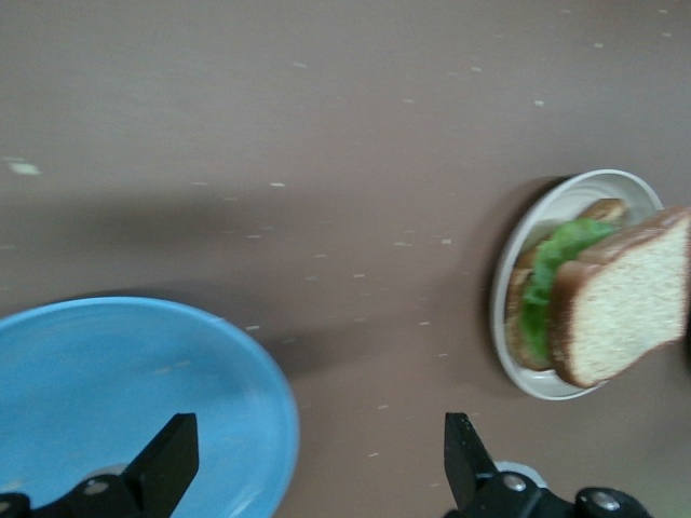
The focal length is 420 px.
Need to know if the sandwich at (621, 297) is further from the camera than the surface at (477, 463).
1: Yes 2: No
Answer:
1
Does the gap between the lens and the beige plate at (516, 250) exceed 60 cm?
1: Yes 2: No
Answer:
2
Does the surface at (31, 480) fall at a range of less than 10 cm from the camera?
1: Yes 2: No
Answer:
2
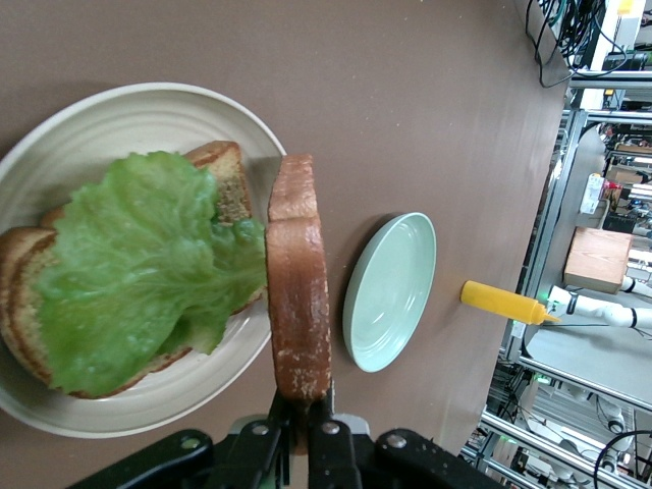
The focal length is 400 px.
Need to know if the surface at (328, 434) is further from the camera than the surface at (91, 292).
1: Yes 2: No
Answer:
2
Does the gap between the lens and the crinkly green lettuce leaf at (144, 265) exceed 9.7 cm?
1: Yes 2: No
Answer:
1
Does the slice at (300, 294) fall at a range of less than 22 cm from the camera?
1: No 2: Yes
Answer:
2
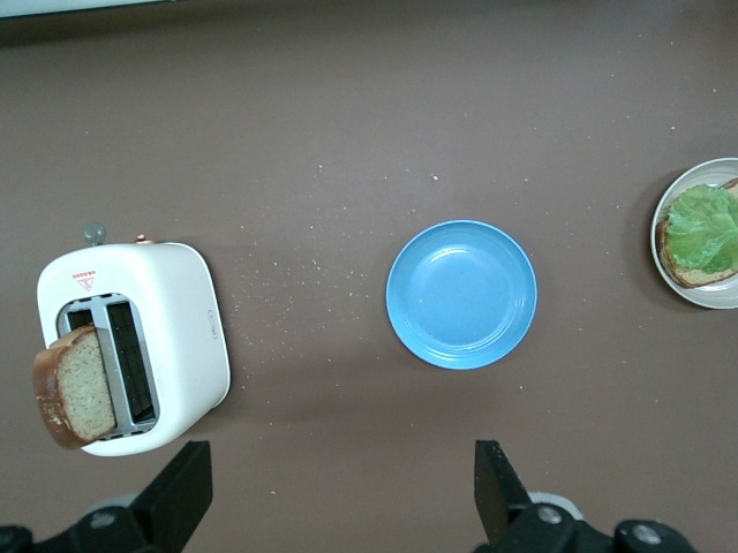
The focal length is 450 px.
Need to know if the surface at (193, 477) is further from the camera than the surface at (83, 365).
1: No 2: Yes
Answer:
1
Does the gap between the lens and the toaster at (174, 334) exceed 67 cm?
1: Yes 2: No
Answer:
2
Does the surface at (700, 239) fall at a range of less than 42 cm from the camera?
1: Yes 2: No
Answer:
2
